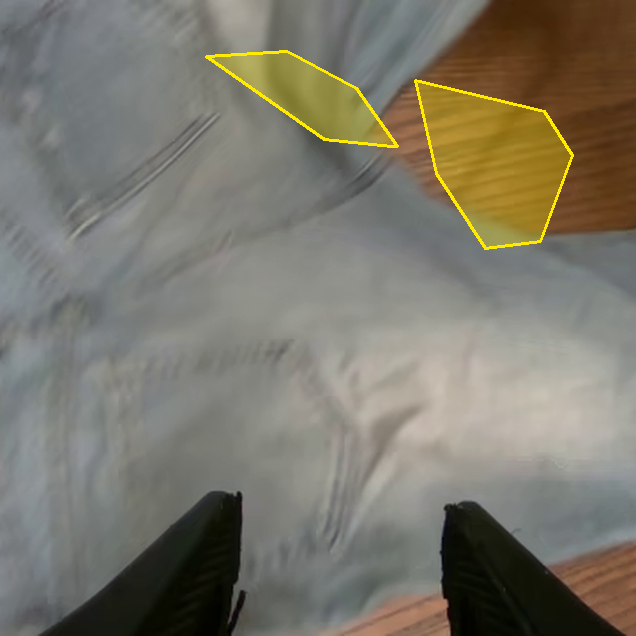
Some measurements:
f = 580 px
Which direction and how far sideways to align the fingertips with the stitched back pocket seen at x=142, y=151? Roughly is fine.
left: 13 centimeters
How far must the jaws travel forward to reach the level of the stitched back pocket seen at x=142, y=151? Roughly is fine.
approximately 29 centimeters
